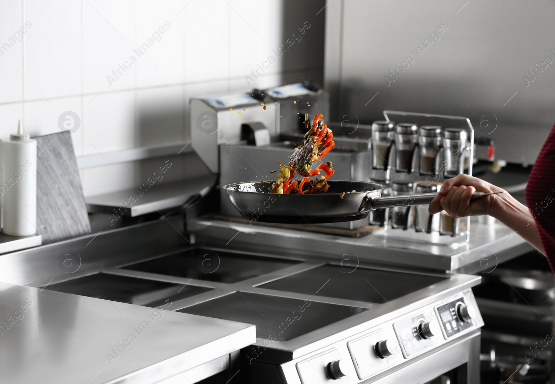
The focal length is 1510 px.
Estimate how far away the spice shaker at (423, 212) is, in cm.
344.9
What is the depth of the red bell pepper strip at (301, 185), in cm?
289.0
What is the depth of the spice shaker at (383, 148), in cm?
352.0
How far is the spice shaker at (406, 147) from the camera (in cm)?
347.3
